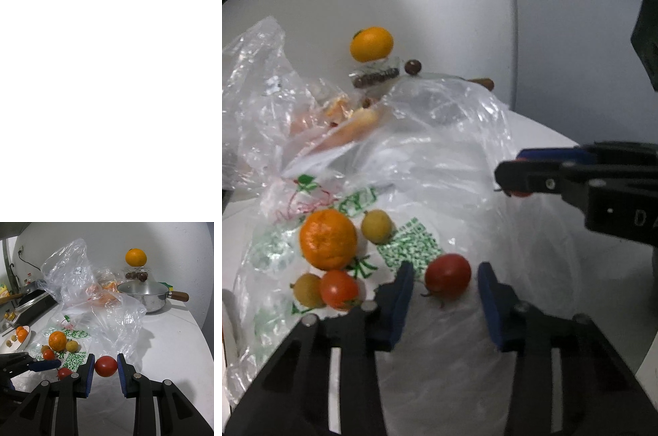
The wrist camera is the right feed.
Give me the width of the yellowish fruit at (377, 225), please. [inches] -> Just about 1.0 inches.
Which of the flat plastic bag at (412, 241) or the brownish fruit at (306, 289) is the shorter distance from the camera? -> The brownish fruit, it seems.
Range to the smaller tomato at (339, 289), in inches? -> Estimated at 4.2 inches.
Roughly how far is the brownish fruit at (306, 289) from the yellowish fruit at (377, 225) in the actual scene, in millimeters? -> It's about 70 millimeters.
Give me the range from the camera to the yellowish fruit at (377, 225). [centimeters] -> It's roughly 14.4 centimeters from the lens.
